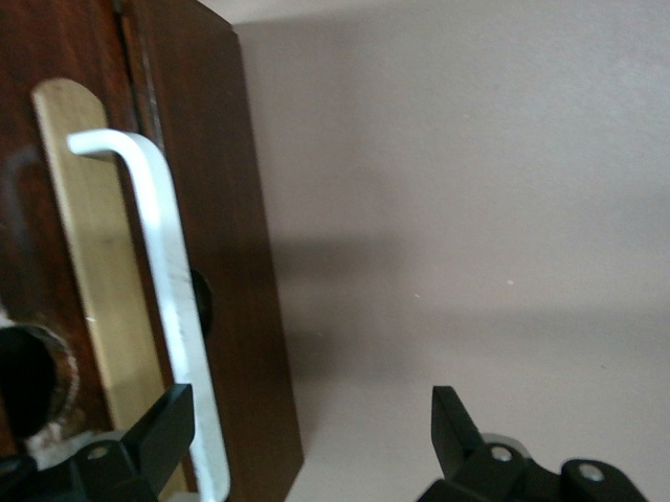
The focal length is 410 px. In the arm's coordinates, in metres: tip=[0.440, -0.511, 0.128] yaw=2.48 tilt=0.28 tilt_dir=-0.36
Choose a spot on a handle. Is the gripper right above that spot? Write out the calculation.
Handle: pixel (169, 294)
Where the gripper would land: (373, 309)
Offset right in the picture ≈ -0.051 m
Offset up in the picture ≈ 0.049 m
Picture right, in the arm's axes = (cos(yaw), sin(yaw)) = (cos(2.48), sin(2.48)) = (-0.789, 0.614)
Picture up, in the arm's axes = (-sin(yaw), cos(yaw)) = (-0.614, -0.789)
Move = offset right · picture right + offset up · picture up = -0.051 · (-0.789, 0.614) + 0.049 · (-0.614, -0.789) = (0.010, -0.070) m
New position = tip + move = (0.440, -0.511) + (0.010, -0.070) = (0.450, -0.581) m
Distance to move = √(0.010² + (-0.070)²) = 0.071 m
Lined up (within 0.02 m)? 0.071 ≥ 0.02, so no
